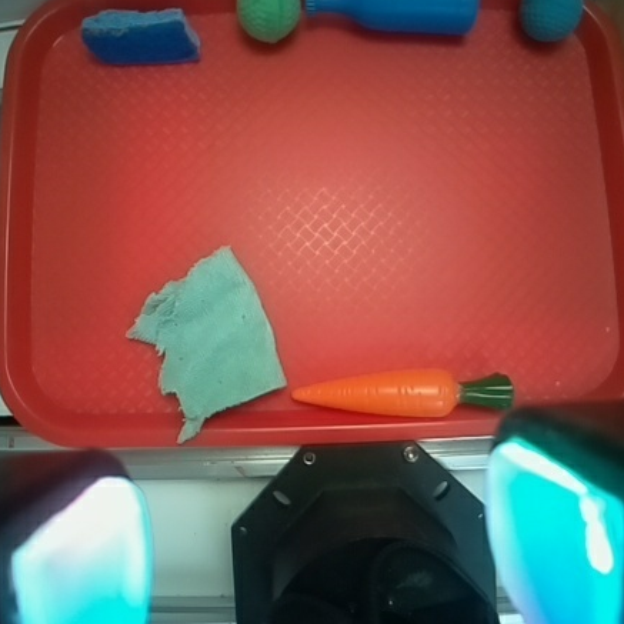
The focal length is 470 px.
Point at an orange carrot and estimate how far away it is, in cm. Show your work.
Location: (396, 390)
Edges: (292, 394), (514, 394)
Span in the image = 514 - 292 = 222 px
Physical span: about 13.4 cm
Depth = focal length * physical span / span in the image = 470 * 13.4 / 222 = 28.4 cm
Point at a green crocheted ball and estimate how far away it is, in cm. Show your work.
Location: (269, 6)
Edges: (237, 7), (300, 7)
Span in the image = 300 - 237 = 63 px
Physical span: about 3.9 cm
Depth = focal length * physical span / span in the image = 470 * 3.9 / 63 = 29.1 cm
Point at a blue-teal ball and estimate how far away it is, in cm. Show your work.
Location: (551, 6)
Edges: (520, 8), (583, 8)
Span in the image = 583 - 520 = 63 px
Physical span: about 3.9 cm
Depth = focal length * physical span / span in the image = 470 * 3.9 / 63 = 29.1 cm
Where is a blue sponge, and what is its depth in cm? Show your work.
Location: (142, 34)
Edges: (83, 38), (197, 36)
Span in the image = sqrt((197 - 83)^2 + (38 - 36)^2) = 114 px
Physical span: about 7.4 cm
Depth = focal length * physical span / span in the image = 470 * 7.4 / 114 = 30.5 cm
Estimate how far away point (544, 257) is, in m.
0.303
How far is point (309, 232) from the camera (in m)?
0.300
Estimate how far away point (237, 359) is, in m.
0.284
